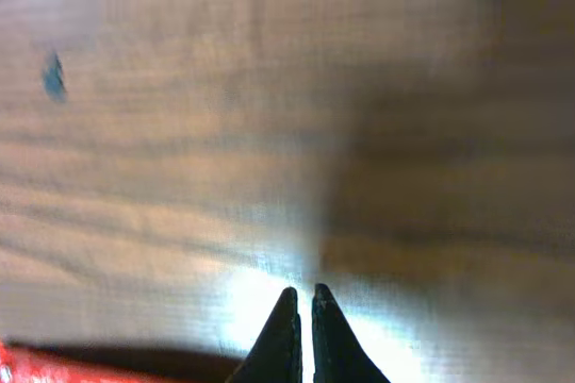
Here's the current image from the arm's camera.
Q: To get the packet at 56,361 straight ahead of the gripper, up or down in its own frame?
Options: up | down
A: down
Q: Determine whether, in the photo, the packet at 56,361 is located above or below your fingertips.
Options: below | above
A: below
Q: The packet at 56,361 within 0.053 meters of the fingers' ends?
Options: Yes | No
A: No
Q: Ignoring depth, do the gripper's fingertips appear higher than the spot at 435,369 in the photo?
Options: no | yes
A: yes
